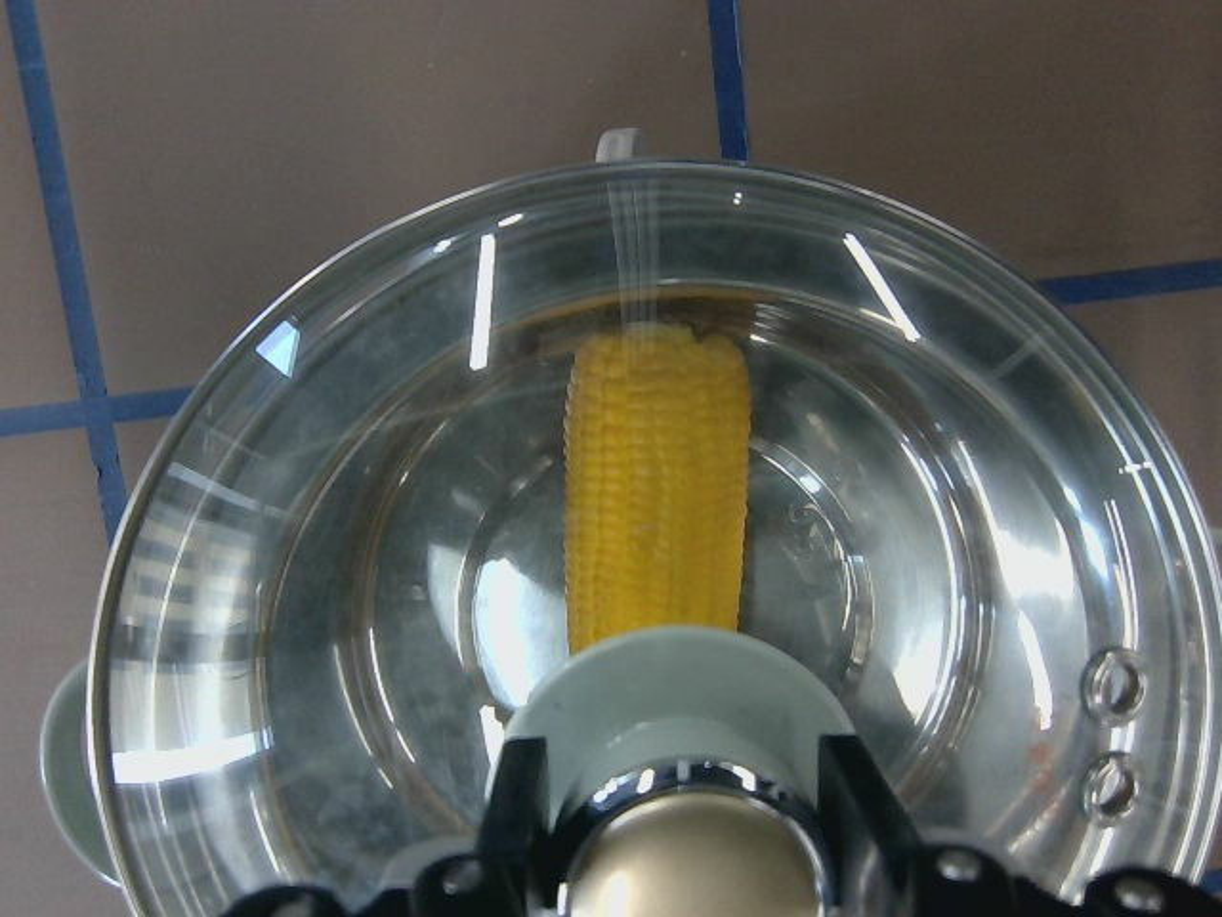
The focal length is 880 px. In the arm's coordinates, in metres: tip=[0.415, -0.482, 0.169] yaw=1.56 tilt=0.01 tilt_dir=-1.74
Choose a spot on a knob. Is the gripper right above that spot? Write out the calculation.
Knob: at (695, 864)
Where the gripper would land: (682, 784)
Error right in the picture ≈ 0.001 m
Error up in the picture ≈ 0.002 m
Picture right, in the arm's axes = (cos(yaw), sin(yaw)) = (cos(1.56), sin(1.56)) = (0.011, 1.000)
Picture up, in the arm's axes = (-sin(yaw), cos(yaw)) = (-1.000, 0.011)
Move = error right × picture right + error up × picture up = 0.001 × (0.011, 1.000) + 0.002 × (-1.000, 0.011) = (-0.002, 0.001) m
New position = tip + move = (0.415, -0.482) + (-0.002, 0.001) = (0.413, -0.481) m
Distance to move = √((-0.002)² + 0.001²) = 0.002 m
Lined up (within 0.02 m)? 0.002 < 0.02, so yes
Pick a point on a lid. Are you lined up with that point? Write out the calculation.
Lid: at (344, 575)
Where the gripper would land: (682, 784)
Error right in the picture ≈ -0.087 m
Error up in the picture ≈ 0.020 m
Picture right, in the arm's axes = (cos(yaw), sin(yaw)) = (cos(1.56), sin(1.56)) = (0.011, 1.000)
Picture up, in the arm's axes = (-sin(yaw), cos(yaw)) = (-1.000, 0.011)
Move = error right × picture right + error up × picture up = -0.087 × (0.011, 1.000) + 0.020 × (-1.000, 0.011) = (-0.021, -0.087) m
New position = tip + move = (0.415, -0.482) + (-0.021, -0.087) = (0.394, -0.569) m
Distance to move = √((-0.021)² + (-0.087)²) = 0.089 m
Lined up (within 0.02 m)? 0.089 ≥ 0.02, so no
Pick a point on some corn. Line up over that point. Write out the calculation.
Corn: at (657, 476)
Where the gripper would land: (682, 784)
Error right in the picture ≈ -0.002 m
Error up in the picture ≈ 0.048 m
Picture right, in the arm's axes = (cos(yaw), sin(yaw)) = (cos(1.56), sin(1.56)) = (0.011, 1.000)
Picture up, in the arm's axes = (-sin(yaw), cos(yaw)) = (-1.000, 0.011)
Move = error right × picture right + error up × picture up = -0.002 × (0.011, 1.000) + 0.048 × (-1.000, 0.011) = (-0.048, -0.001) m
New position = tip + move = (0.415, -0.482) + (-0.048, -0.001) = (0.367, -0.483) m
Distance to move = √((-0.048)² + (-0.001)²) = 0.048 m
Lined up to begin with (within 0.02 m)? 0.048 ≥ 0.02, so no
